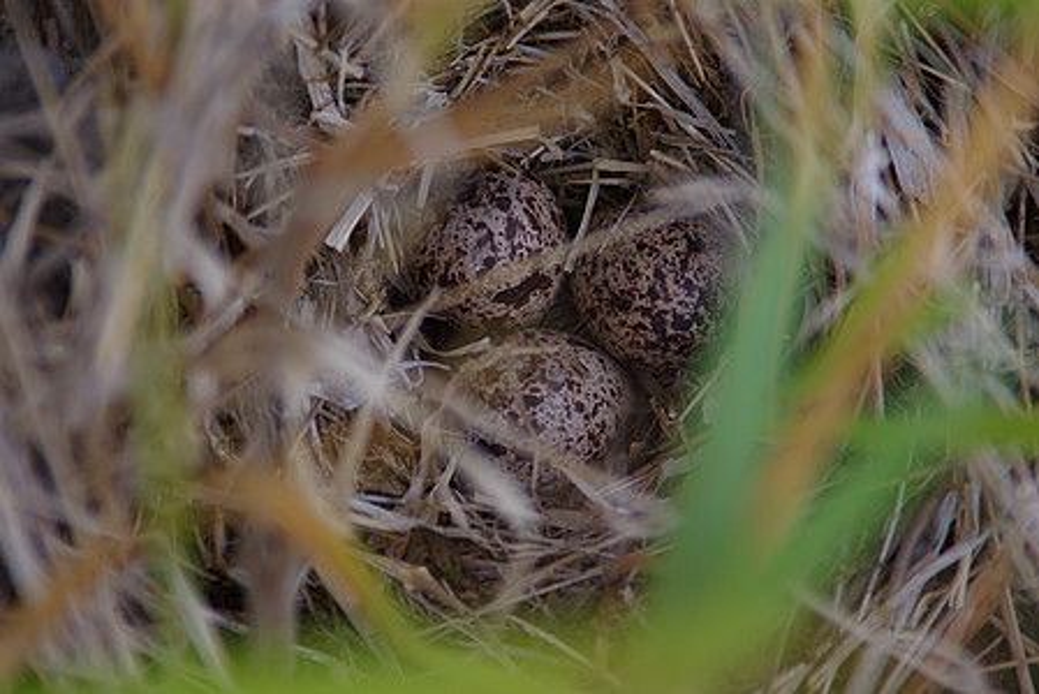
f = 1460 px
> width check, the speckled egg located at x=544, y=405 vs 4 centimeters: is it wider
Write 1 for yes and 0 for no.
0
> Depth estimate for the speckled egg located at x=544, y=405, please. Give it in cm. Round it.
Depth: 15 centimeters.
